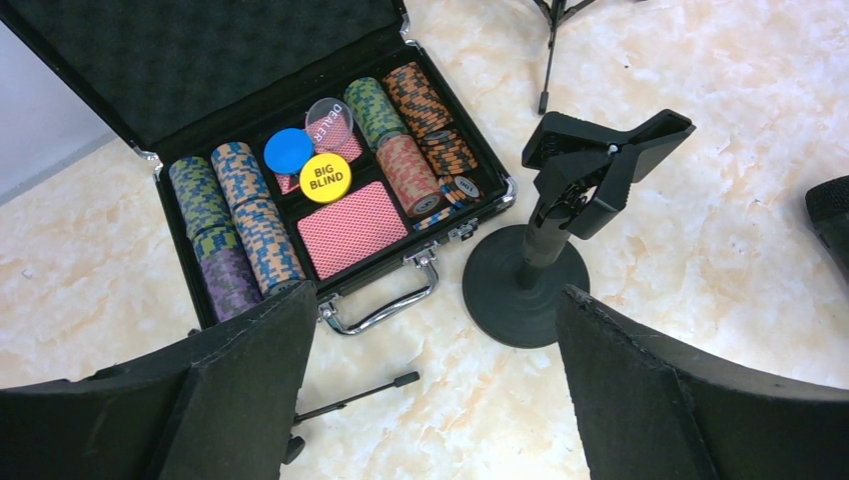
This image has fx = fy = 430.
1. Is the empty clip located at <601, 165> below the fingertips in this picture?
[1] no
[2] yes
[1]
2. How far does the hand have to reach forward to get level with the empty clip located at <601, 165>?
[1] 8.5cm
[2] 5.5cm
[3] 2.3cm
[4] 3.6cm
[2]
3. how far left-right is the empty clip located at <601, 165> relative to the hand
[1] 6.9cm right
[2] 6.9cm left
[1]
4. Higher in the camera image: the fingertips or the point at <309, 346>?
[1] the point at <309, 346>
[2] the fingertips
[2]
